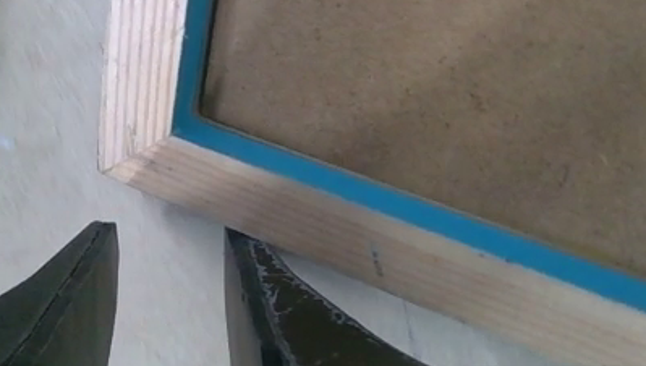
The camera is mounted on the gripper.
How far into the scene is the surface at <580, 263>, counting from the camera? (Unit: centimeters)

12.7 cm

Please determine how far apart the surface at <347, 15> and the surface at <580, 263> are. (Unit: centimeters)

5.7 cm

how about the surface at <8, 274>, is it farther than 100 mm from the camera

yes

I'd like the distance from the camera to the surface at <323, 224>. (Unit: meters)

0.135 m

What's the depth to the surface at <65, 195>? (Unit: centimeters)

16.6 cm

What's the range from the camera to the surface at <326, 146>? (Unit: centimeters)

13.2 cm

